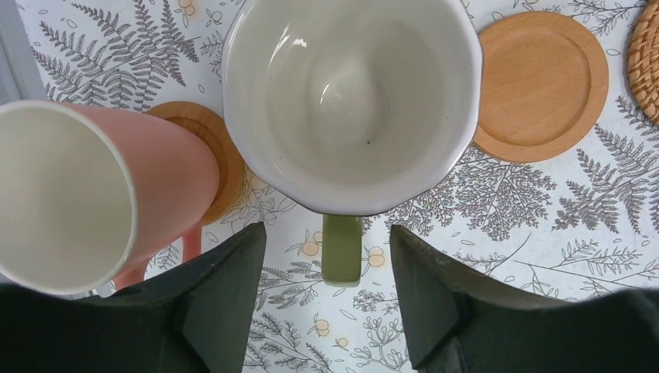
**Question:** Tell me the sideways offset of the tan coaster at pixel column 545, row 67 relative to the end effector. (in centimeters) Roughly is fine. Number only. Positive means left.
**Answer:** -13

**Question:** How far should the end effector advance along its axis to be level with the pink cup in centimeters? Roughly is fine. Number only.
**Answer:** 4

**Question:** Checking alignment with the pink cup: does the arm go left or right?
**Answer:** left

